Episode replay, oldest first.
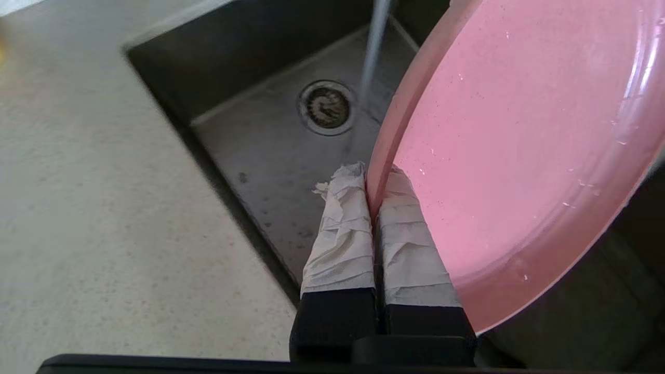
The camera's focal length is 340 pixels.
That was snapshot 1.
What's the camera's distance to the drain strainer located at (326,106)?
63.1 cm.
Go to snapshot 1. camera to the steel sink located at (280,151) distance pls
58.9 cm.
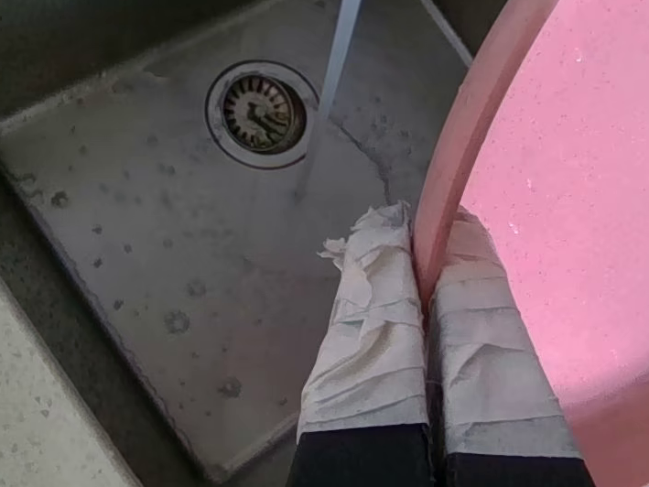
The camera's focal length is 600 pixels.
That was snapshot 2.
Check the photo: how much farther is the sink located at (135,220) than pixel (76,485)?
23.9 cm.
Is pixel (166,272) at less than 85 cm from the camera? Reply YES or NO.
YES.
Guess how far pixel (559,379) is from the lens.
17.9 cm.
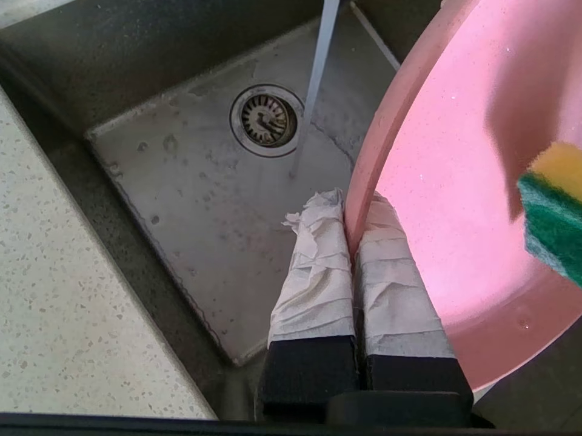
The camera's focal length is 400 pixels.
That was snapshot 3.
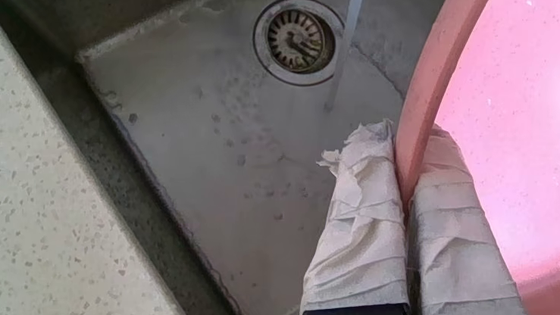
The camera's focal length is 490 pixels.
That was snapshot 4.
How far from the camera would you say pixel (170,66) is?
56.4 cm.
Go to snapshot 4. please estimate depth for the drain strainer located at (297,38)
59.5 cm.
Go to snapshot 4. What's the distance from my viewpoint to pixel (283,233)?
53.2 cm.
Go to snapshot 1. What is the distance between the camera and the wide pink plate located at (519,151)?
17.5 cm.
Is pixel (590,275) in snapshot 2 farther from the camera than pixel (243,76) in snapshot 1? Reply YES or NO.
NO.
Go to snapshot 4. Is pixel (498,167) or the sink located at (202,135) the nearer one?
Pixel (498,167).
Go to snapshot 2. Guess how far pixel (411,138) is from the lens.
62.9 cm.
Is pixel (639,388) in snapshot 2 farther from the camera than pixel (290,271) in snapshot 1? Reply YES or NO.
NO.
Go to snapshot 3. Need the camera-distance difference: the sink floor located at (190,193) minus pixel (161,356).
23.8 cm.
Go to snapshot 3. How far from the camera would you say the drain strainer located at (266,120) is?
58.0 cm.
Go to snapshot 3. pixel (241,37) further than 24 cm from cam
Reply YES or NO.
YES.
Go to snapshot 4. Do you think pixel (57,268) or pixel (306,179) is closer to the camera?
Pixel (57,268).
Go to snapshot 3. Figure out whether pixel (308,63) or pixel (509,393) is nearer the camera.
Pixel (308,63).
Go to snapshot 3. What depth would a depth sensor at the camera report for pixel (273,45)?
61.0 cm.
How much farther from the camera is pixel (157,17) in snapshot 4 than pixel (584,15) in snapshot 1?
43.0 cm.
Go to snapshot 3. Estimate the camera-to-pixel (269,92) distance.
59.2 cm.
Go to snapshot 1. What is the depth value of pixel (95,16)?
38.6 cm.
